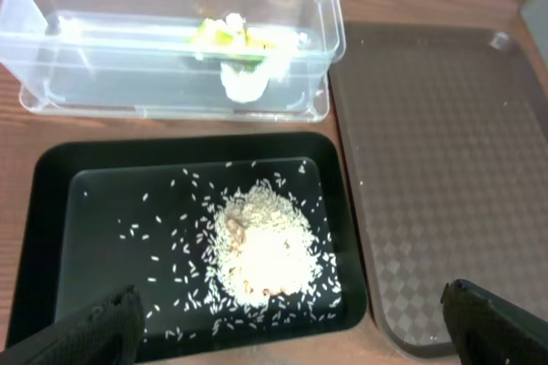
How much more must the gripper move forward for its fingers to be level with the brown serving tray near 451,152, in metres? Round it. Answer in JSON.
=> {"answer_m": 0.30}
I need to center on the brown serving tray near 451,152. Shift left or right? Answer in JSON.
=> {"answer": "right"}
